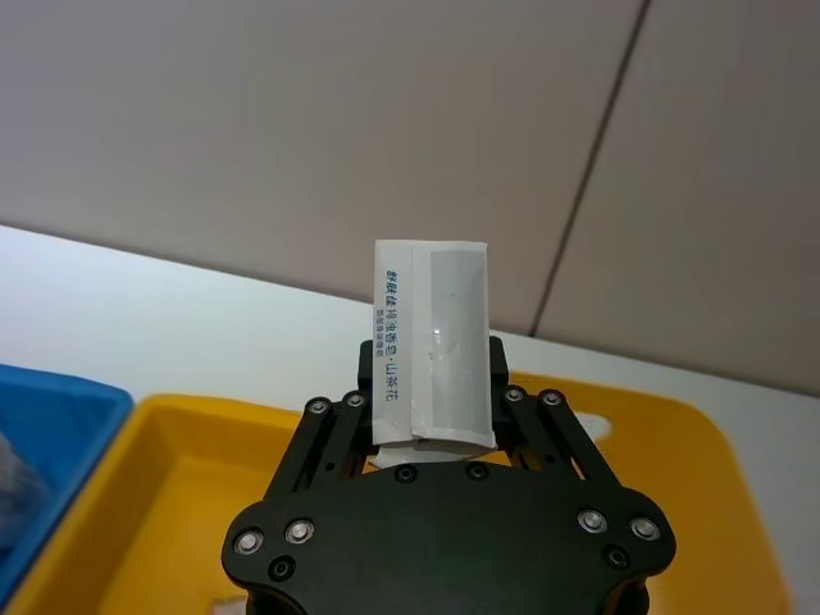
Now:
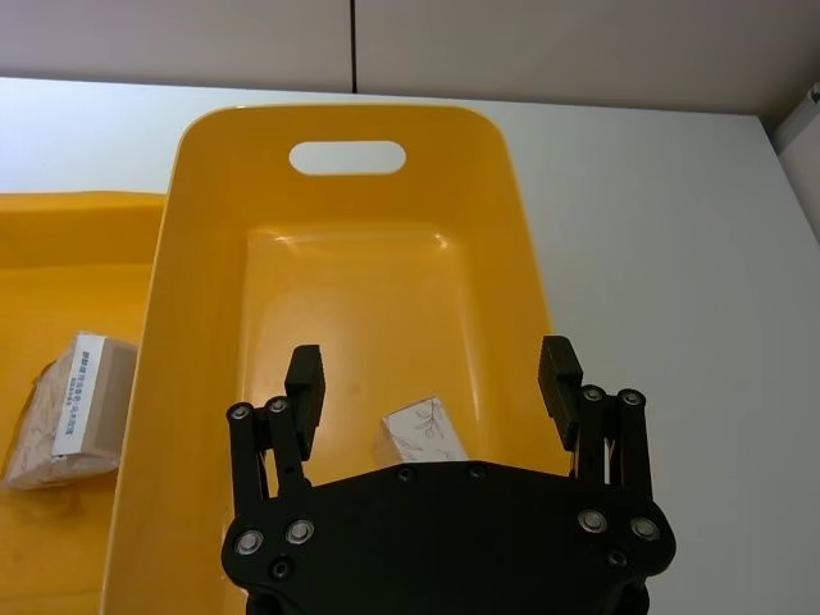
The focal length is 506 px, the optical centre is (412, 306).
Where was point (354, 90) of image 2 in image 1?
[532, 332]
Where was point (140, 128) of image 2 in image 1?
[331, 335]
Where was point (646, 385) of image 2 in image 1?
out of view
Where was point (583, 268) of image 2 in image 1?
[791, 582]
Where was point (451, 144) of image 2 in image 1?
[663, 429]
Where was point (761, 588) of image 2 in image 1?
out of view
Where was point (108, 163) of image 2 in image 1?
[299, 364]
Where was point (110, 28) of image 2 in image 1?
[330, 251]
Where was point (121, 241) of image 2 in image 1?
hidden
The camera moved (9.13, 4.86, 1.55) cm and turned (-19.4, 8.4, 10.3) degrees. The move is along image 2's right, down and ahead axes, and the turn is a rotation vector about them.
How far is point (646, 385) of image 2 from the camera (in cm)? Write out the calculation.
Match in image 1: out of view, so can't triangulate
Estimated depth ≈ 38.2 cm
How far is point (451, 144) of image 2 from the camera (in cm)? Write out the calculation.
Match in image 1: (663, 429)
Lens distortion: small
With the camera's turn undone = (663, 429) rotated by (19.4, -8.4, -10.3) degrees = (576, 217)
Disparity in x = 576 - 451 = 125 px
Pixels from centre = 576 - 412 = 164 px
Depth = (focal length × move right - pixels from centre × move ahead) / disparity = (506 × 9.13 - 164 × 1.55) / 125 = (4619.78 - 254.2) / 125 = 4365.58 / 125 = 34.9 cm
